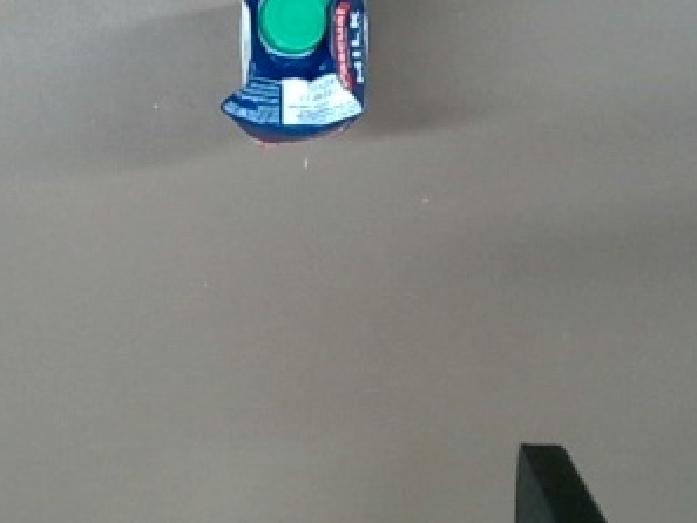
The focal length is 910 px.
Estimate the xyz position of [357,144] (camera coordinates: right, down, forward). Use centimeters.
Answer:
(0.6, -8.0, 61.8)

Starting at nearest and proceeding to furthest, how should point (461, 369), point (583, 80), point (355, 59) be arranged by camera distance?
point (355, 59) → point (583, 80) → point (461, 369)

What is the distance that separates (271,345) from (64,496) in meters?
0.190

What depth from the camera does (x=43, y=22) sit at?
1.946 feet

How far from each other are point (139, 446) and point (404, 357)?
201 mm

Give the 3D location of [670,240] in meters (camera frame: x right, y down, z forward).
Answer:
(0.221, -0.016, 0.639)

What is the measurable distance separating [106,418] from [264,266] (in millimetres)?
160

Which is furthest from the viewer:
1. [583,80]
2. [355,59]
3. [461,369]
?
[461,369]

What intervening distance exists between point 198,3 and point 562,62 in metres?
0.248

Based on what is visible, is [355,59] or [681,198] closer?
[355,59]

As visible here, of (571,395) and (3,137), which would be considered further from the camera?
(571,395)

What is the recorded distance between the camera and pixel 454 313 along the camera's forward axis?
648 millimetres

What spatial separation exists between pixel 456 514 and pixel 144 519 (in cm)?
22.6

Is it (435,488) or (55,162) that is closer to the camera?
(55,162)

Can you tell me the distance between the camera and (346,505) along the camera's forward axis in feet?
2.231

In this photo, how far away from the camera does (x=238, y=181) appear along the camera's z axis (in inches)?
24.50

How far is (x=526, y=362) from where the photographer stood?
657mm

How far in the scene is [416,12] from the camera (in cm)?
59.7

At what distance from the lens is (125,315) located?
643 millimetres

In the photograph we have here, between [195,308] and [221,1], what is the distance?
214 millimetres

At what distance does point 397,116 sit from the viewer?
614 mm

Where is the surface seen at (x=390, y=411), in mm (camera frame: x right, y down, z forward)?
(29, 105, 664)

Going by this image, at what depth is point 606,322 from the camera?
65.2 centimetres
